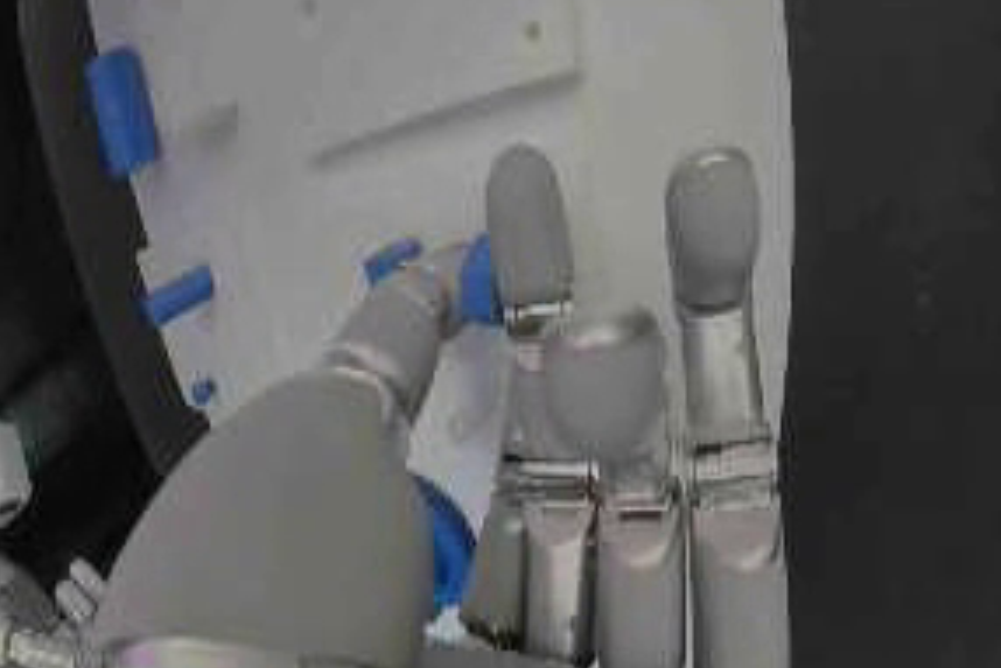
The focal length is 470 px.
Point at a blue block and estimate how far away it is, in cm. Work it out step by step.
Location: (120, 106)
Edges: (108, 49), (135, 169)
Apparent span = √((135 − 108)² + (169 − 49)²) = 123 px
Real span ≈ 6.0 cm
Distance from the camera = focal length × real span ÷ apparent span = 470 × 6.0 ÷ 123 = 22.9 cm
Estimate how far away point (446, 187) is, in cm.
14.4
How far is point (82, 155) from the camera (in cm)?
35.5
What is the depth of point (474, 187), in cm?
13.8
